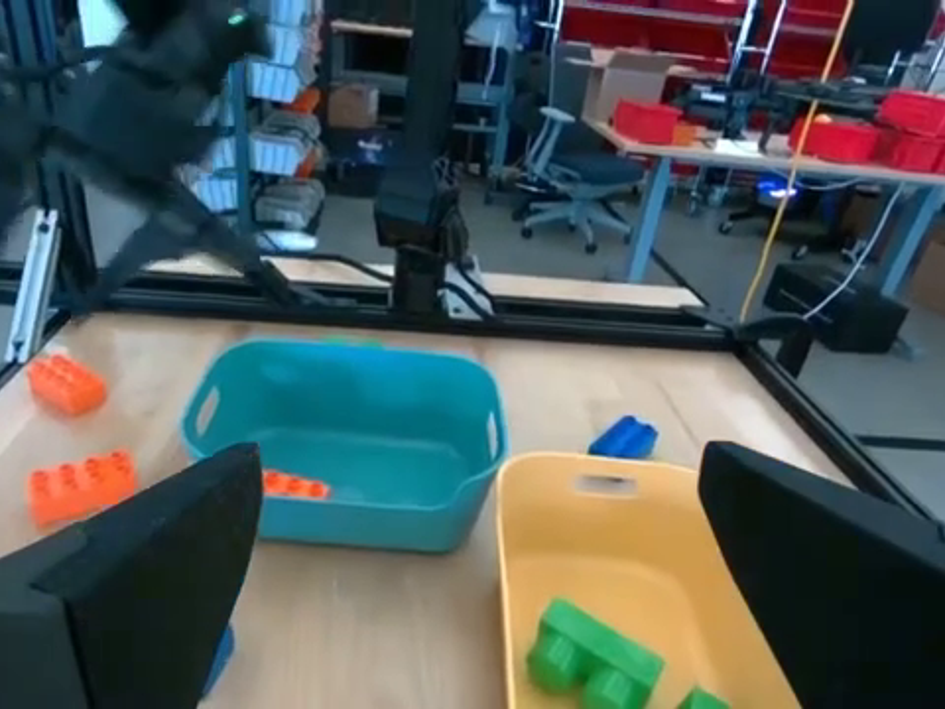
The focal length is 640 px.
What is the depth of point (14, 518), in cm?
40.3
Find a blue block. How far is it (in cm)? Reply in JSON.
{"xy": [629, 440], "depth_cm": 50.6}
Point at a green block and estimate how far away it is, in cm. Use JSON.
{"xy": [581, 652], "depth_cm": 32.3}
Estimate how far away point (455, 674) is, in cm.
33.7
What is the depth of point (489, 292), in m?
0.77
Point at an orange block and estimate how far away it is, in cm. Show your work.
Pixel: (69, 386)
Opposite edges: (52, 407), (77, 362)
Size in the image = √((77 - 52)² + (407 - 362)²) = 51 px
Real size ≈ 4.2 cm
Depth = focal length · real size / size in the image = 640 · 4.2 / 51 = 52.7 cm
